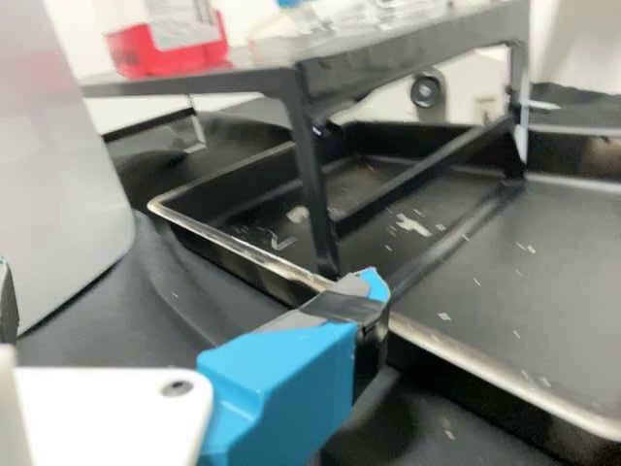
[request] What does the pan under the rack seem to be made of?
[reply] It looks like dark-coated metal with a shinier bare rim.
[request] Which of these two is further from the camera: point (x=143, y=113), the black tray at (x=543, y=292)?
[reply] point (x=143, y=113)
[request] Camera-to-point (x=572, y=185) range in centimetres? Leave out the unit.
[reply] 37
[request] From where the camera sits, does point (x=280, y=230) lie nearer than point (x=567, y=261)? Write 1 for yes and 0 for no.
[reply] 0
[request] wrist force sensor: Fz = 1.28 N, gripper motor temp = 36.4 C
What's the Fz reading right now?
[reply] 1.28 N
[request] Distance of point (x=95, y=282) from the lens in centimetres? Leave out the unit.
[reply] 37
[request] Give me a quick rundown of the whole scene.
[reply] A blue gripper tip with grey tape on it is in the foreground, in front of a dark metal pan scattered with small pale scraps. A black rack stands over the pan with a few items on top, including a container of red liquid. The surface underneath is covered in black fabric.
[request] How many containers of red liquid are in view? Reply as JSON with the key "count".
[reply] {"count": 1}
